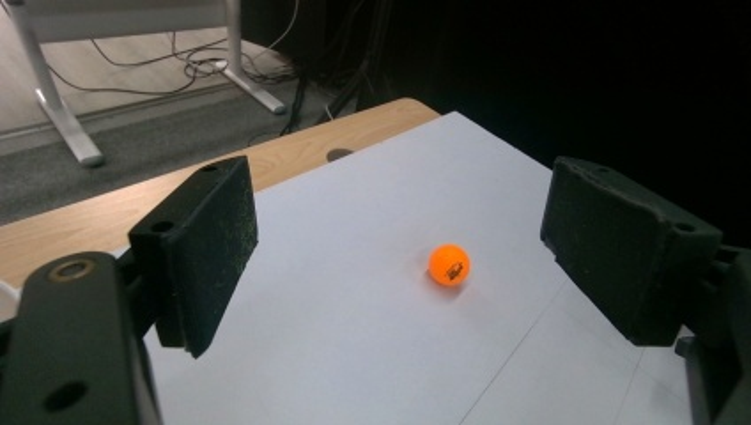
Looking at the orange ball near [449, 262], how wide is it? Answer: ~3.8 cm
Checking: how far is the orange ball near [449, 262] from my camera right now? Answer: ~36.3 cm
